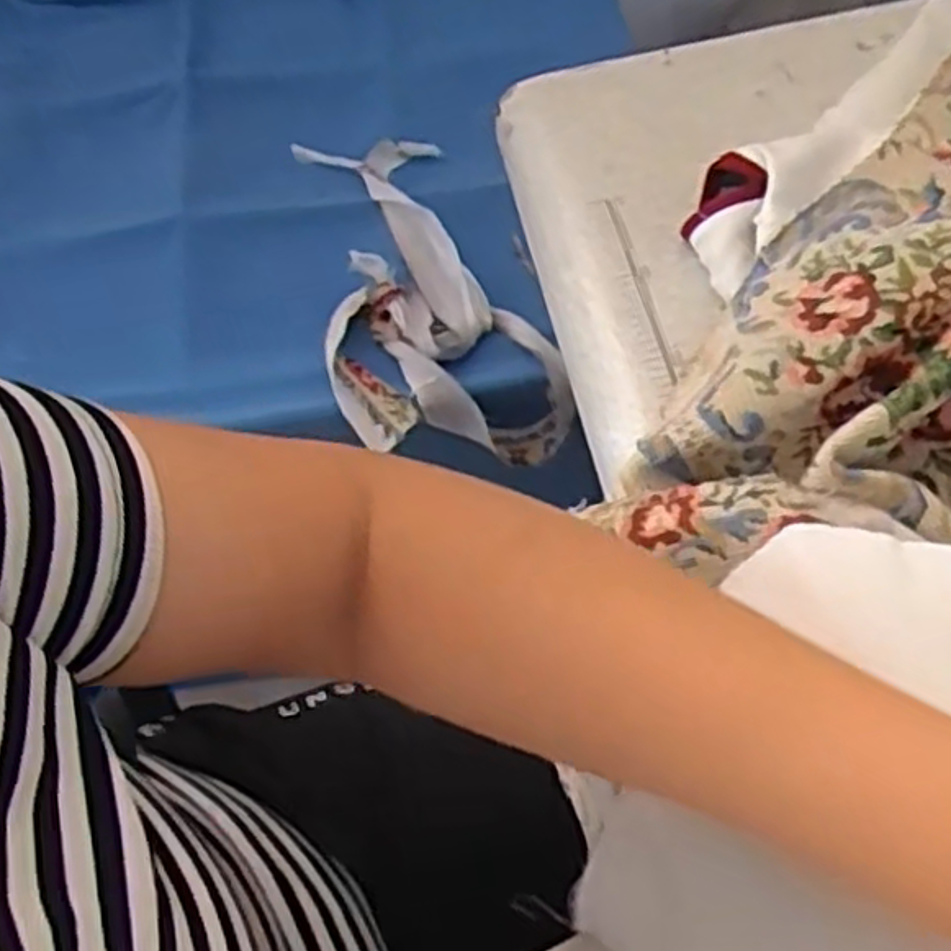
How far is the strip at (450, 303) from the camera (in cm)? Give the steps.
Edges: (388, 139), (388, 451)
True span ≈ 23.1 cm
Apparent span = 451 − 139 = 312 px
Focal length ≈ 1020 px
Depth = focal length × true span ÷ apparent span = 1020 × 23.1 ÷ 312 = 75.5 cm
